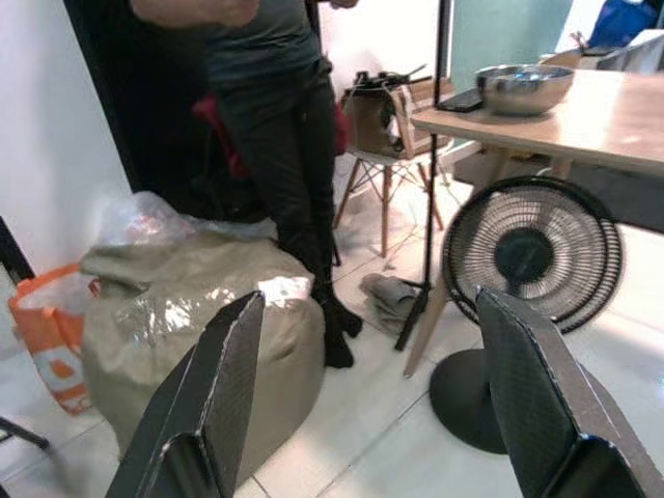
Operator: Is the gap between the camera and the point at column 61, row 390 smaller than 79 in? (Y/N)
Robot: Y.
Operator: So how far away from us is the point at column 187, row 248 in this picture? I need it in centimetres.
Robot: It's about 101 cm away.
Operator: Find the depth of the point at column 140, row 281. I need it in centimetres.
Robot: Around 89 cm.
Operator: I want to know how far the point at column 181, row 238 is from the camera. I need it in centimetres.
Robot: The point at column 181, row 238 sits about 108 cm away.
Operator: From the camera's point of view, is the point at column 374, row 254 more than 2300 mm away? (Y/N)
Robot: N.
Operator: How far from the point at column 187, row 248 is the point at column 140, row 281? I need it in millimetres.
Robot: I'd say 145 mm.
